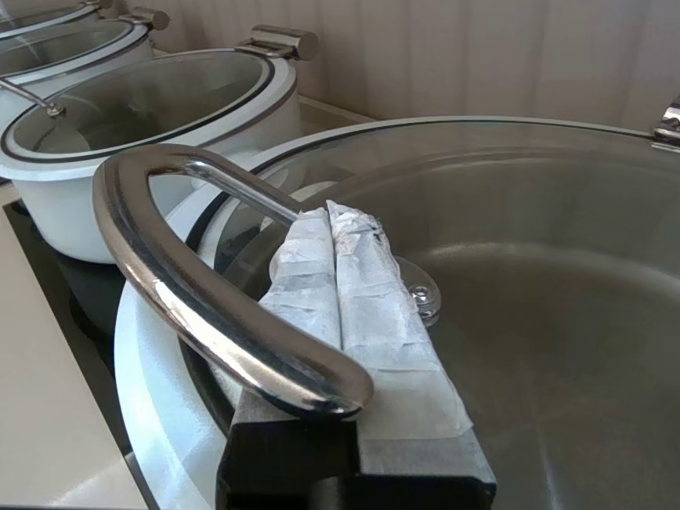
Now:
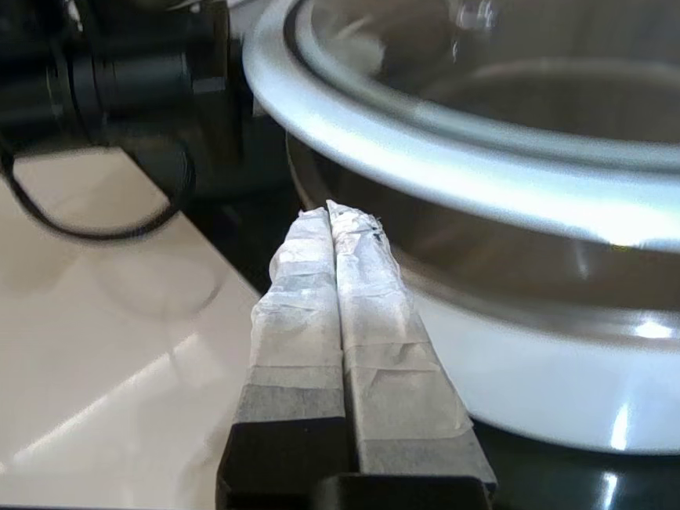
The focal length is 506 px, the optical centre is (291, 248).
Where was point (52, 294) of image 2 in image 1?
out of view
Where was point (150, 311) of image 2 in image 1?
out of view
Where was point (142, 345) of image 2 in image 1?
out of view
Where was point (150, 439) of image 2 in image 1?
out of view
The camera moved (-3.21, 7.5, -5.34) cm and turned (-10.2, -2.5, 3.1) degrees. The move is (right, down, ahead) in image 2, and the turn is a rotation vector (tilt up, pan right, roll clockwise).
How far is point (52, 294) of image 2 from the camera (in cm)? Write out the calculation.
Match in image 1: out of view, so can't triangulate
Estimated depth ≈ 41.9 cm
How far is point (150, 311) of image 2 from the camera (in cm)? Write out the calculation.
Match in image 1: out of view, so can't triangulate
Estimated depth ≈ 38.1 cm
